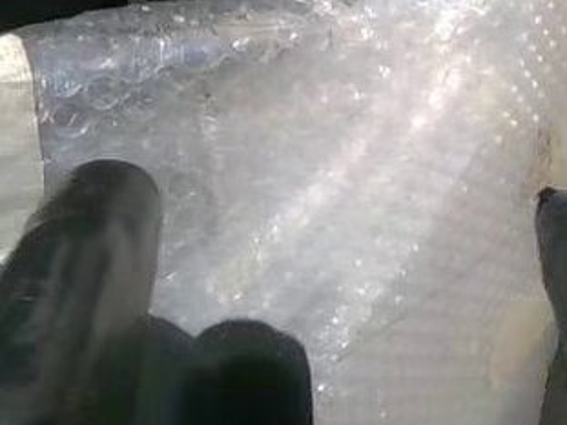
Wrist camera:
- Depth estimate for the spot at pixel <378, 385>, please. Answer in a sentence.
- Measured from the camera, the spot at pixel <378, 385> is 266 millimeters away.
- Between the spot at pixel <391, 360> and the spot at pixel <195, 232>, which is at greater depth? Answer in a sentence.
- Looking at the spot at pixel <391, 360> and the spot at pixel <195, 232>, the one further back is the spot at pixel <391, 360>.
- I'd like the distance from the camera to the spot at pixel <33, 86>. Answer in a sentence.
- The depth of the spot at pixel <33, 86> is 165 millimeters.
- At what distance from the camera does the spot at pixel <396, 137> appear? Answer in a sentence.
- The camera's distance to the spot at pixel <396, 137> comes out to 242 millimeters.
